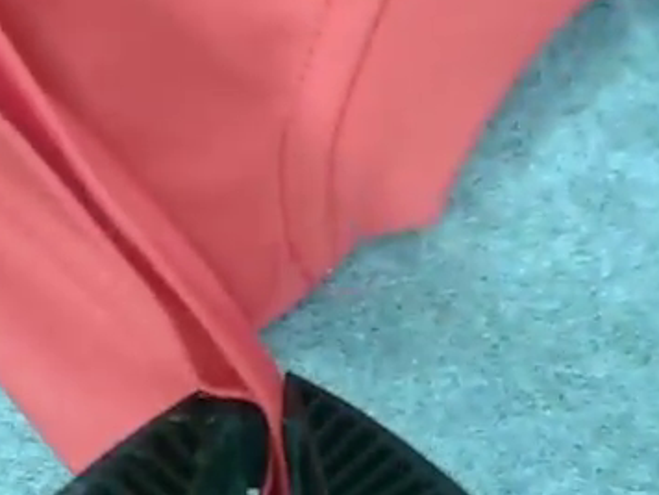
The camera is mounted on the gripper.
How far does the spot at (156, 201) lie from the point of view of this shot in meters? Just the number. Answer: 0.146
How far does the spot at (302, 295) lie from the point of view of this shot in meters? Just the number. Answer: 0.156
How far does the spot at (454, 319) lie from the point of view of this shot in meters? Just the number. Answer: 0.160
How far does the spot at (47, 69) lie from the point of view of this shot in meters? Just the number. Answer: 0.139
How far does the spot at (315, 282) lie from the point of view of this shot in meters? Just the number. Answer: 0.154
